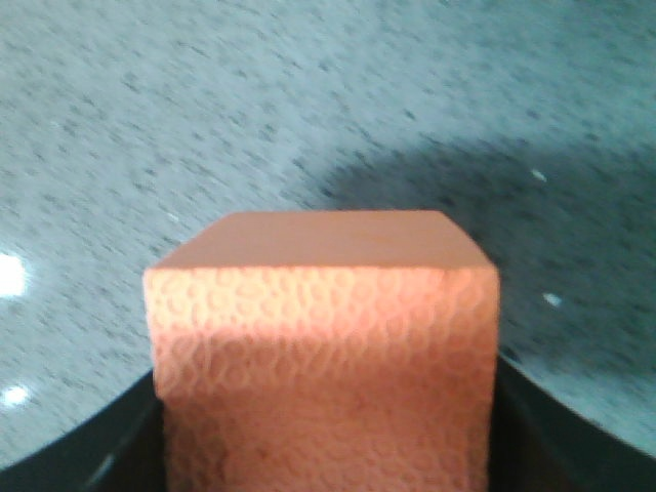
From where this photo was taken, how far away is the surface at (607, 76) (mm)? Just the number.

156

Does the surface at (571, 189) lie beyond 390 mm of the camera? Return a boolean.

False

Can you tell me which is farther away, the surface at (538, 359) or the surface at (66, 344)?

surface at (66, 344)

